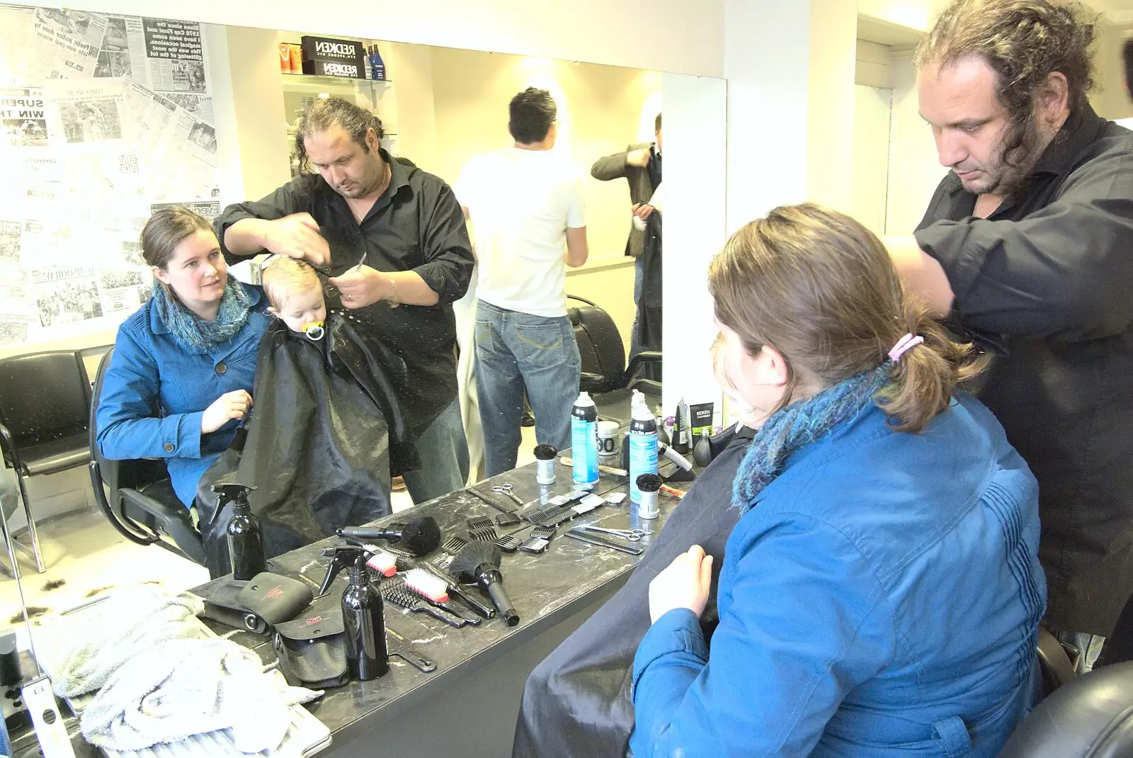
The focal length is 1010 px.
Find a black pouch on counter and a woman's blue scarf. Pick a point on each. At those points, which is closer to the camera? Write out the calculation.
Black pouch on counter: pixel (314, 647), depth ≈ 154.1 cm
Woman's blue scarf: pixel (801, 431), depth ≈ 115.5 cm
Depths: 115.5 < 154.1
Closer to the camera: woman's blue scarf
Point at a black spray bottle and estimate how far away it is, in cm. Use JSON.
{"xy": [364, 625], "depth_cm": 147.9}
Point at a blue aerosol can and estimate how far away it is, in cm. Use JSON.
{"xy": [641, 444], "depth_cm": 206.3}
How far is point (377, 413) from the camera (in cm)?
222.9
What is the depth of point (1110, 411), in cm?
137.7
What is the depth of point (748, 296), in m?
1.16
